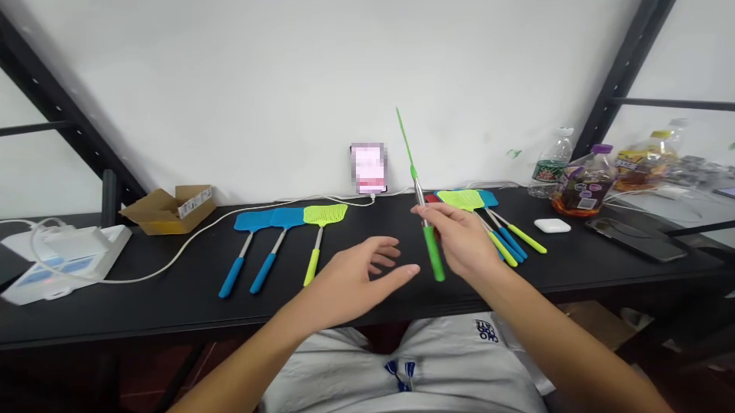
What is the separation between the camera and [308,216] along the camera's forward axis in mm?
593

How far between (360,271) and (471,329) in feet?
1.16

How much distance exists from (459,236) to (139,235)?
0.69 m

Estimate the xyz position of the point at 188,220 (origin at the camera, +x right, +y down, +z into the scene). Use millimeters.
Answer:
(-398, 36, 597)

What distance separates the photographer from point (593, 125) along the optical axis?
545mm

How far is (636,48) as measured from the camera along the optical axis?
41.3cm

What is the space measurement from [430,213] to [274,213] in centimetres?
44.3

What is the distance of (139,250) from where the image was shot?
0.54m

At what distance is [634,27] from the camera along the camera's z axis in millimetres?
394

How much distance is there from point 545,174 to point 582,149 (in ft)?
0.57

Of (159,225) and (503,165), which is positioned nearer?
(159,225)

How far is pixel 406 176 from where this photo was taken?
2.201 feet

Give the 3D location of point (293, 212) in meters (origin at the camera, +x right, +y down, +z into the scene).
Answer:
(-0.177, 0.017, 0.618)

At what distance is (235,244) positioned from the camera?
519 millimetres

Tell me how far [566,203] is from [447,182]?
0.939 feet

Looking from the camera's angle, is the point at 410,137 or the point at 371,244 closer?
the point at 371,244

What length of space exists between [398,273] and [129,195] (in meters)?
0.74

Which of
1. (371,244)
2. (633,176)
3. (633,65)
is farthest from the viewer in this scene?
(633,176)

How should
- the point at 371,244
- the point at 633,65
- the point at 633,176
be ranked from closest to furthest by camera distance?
the point at 371,244
the point at 633,65
the point at 633,176

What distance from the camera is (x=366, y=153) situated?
0.57 metres

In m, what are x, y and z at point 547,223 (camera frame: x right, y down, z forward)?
(0.367, 0.045, 0.471)

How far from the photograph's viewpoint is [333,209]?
62.0 cm
